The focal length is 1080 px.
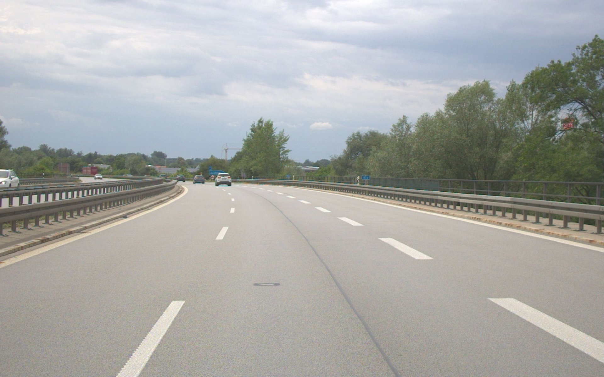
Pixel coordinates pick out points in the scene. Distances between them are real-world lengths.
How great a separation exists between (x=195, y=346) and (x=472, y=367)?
95.0 inches

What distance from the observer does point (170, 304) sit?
479 inches

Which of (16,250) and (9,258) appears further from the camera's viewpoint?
(16,250)

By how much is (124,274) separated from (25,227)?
32.7ft

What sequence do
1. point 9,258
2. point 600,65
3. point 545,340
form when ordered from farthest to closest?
point 600,65
point 9,258
point 545,340

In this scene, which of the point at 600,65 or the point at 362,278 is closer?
the point at 362,278

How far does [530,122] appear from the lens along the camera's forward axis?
7658 cm

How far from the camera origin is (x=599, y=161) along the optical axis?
6258cm

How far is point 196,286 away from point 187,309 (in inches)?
89.9

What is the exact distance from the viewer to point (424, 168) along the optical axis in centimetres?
7851

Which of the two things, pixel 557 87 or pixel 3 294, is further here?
pixel 557 87

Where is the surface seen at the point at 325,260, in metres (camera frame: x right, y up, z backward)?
(0.43, -1.28, -18.26)

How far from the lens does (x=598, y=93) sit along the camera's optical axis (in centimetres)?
6514

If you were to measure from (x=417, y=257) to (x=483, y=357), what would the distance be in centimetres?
975

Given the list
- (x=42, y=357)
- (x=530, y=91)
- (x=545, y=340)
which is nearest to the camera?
(x=42, y=357)

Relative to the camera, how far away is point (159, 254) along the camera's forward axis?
19549 millimetres

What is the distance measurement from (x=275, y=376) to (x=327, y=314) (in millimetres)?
3310

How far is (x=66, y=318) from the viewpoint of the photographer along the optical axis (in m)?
11.0

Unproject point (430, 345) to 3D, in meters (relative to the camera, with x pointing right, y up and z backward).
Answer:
(1.12, -1.38, -9.29)

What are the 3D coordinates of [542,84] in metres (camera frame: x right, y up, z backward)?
(17.09, 7.03, -76.00)

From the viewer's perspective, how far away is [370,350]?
9.02 meters

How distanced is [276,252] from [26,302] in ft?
27.3

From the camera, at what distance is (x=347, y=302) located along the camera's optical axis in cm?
1244
